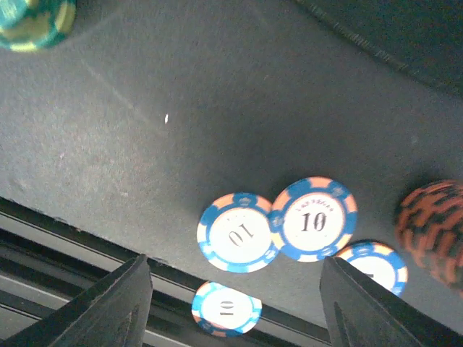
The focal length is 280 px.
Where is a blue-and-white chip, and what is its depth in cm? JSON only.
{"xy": [312, 217], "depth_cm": 12.7}
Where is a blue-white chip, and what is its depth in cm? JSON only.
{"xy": [224, 311], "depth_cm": 15.3}
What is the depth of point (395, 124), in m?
0.12
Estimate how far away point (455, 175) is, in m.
0.12
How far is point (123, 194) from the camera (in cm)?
12.8
